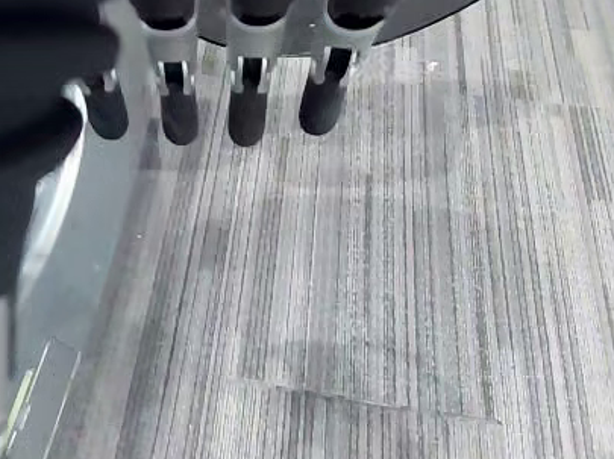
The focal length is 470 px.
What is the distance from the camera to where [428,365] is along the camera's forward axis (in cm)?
48.5

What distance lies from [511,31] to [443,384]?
1.648 feet

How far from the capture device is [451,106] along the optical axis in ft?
2.067

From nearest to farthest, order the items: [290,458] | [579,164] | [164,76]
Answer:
[164,76]
[290,458]
[579,164]

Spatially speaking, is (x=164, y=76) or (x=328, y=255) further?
(x=328, y=255)

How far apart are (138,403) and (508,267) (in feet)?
1.333

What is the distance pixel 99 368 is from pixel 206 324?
118mm

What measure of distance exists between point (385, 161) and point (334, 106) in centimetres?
42.7

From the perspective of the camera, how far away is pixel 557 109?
64.4 cm

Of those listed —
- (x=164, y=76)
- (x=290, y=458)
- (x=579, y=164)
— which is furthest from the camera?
(x=579, y=164)

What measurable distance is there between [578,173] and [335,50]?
1.816 ft

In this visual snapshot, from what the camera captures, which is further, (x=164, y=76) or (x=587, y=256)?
(x=587, y=256)

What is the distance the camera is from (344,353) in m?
0.484

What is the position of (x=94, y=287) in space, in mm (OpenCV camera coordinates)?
(-217, 59, 460)

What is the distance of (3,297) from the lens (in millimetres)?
78

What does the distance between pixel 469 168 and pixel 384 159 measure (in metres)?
0.097

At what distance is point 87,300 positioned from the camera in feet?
1.458

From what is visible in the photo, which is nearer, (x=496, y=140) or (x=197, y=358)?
(x=197, y=358)

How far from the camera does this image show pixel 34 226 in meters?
0.331

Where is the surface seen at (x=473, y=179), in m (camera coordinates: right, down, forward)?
(0.189, -0.058, 0.583)

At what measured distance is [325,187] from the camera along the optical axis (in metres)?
0.566

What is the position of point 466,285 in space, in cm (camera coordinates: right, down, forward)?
(16.3, 5.9, 52.3)

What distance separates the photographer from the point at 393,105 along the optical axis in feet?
2.051
